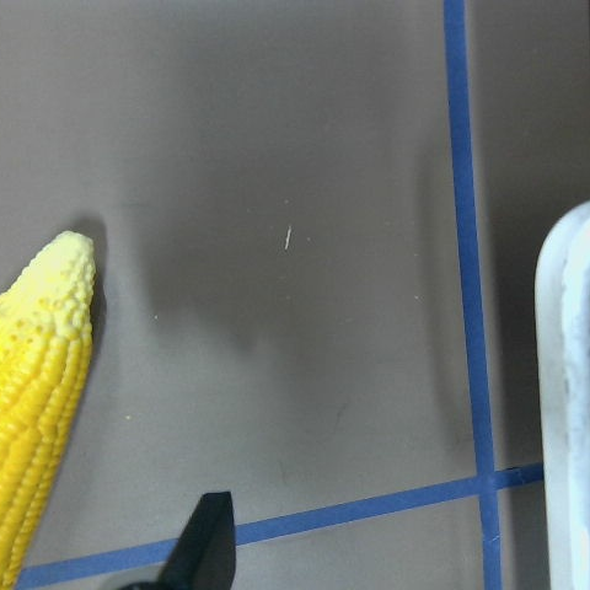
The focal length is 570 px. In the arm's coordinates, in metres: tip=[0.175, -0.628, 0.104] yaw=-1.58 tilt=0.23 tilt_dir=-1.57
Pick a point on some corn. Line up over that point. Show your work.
Corn: pixel (26, 353)
Going straight down, the gripper lands at: (334, 397)
Offset right in the picture ≈ -0.113 m
Offset up in the picture ≈ 0.038 m
Picture right, in the arm's axes = (cos(yaw), sin(yaw)) = (cos(-1.58), sin(-1.58)) = (-0.009, -1.000)
Picture up, in the arm's axes = (-sin(yaw), cos(yaw)) = (1.000, -0.009)
Move = offset right · picture right + offset up · picture up = -0.113 · (-0.009, -1.000) + 0.038 · (1.000, -0.009) = (0.039, 0.113) m
Goal = tip + move = (0.175, -0.628) + (0.039, 0.113) = (0.214, -0.515) m
Length of the move = √(0.039² + 0.113²) = 0.120 m
Lined up before the move (within 0.02 m)? 0.120 ≥ 0.02, so no
